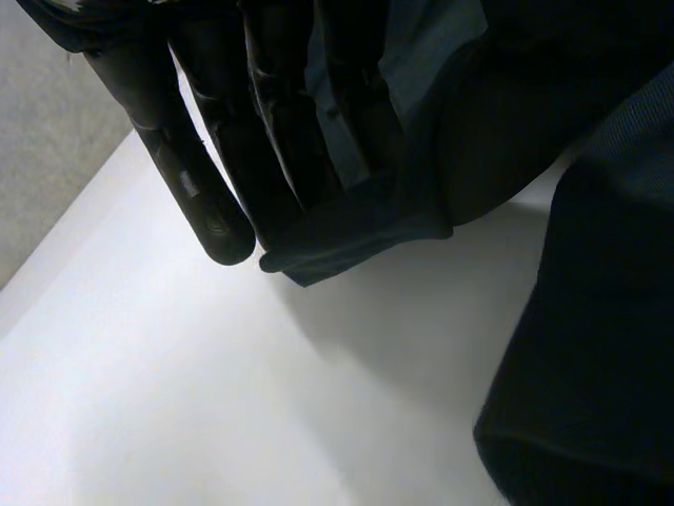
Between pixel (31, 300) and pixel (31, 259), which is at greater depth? That would be pixel (31, 259).
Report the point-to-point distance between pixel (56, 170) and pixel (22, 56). About 12.8cm.
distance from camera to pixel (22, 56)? The camera is 45.4cm from pixel (22, 56).
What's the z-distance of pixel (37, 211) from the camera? 52.3cm or so.
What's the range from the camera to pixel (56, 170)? 51.5cm from the camera.
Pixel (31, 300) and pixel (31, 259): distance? About 11.0cm.
